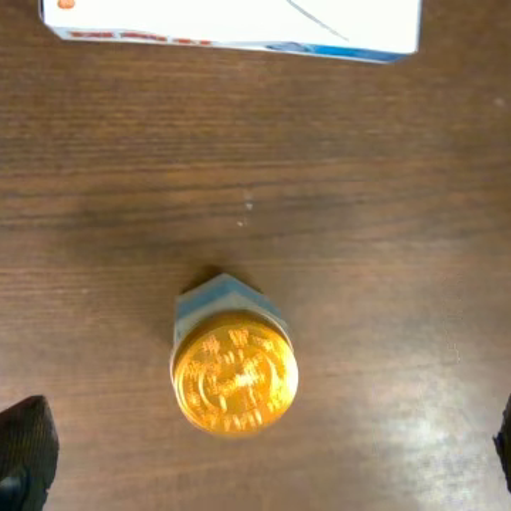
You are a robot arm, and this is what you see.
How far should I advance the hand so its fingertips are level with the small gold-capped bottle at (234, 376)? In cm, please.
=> 4.1 centimeters.
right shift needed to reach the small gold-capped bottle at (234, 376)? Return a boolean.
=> False
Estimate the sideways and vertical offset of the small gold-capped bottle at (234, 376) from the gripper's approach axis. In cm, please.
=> Left: 1.4 centimeters, then down: 2.4 centimeters.
